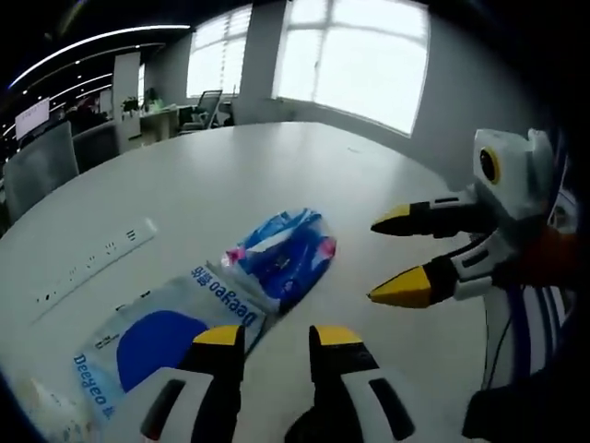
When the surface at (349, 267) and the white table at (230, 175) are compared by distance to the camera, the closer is the surface at (349, 267).
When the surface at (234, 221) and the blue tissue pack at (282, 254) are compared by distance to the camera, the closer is the blue tissue pack at (282, 254).
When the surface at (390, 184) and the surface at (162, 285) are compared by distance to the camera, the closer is the surface at (162, 285).
